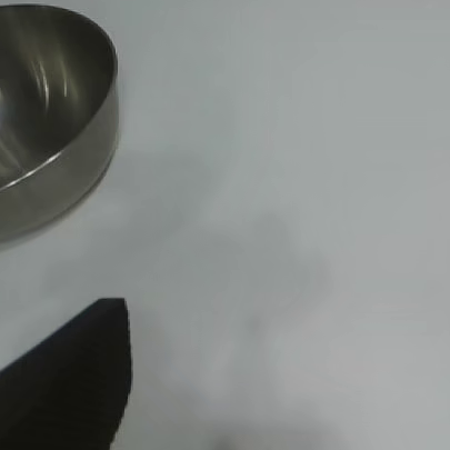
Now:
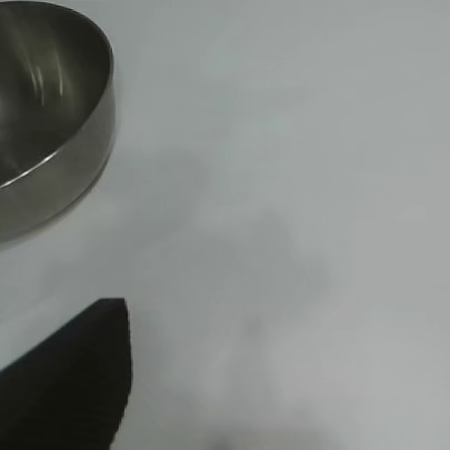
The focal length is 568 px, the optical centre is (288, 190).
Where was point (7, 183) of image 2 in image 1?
[11, 183]
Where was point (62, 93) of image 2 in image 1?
[66, 95]
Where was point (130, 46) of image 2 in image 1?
[133, 48]
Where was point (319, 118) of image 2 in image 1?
[320, 120]
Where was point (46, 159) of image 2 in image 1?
[50, 159]
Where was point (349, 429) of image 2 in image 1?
[349, 427]
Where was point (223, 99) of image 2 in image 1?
[225, 101]
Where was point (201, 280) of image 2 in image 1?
[203, 280]
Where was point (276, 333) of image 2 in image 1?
[276, 333]
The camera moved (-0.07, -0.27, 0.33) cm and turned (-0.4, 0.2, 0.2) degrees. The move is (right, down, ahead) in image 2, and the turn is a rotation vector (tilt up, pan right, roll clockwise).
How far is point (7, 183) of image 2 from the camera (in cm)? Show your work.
In image 1: (11, 183)
Lens distortion: small
With the camera's turn undone = (11, 183) rotated by (0.4, -0.2, -0.2) degrees = (8, 180)
Shift in y = 180 − 183 = -3 px, too small to triangulate
Depth by eye ≈ 34.6 cm
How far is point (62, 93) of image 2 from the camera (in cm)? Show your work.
In image 1: (66, 95)
Lens distortion: small
With the camera's turn undone = (66, 95) rotated by (0.4, -0.2, -0.2) degrees = (63, 92)
Shift in x = 63 − 62 = 1 px, too small to triangulate
Depth by eye ≈ 50.3 cm
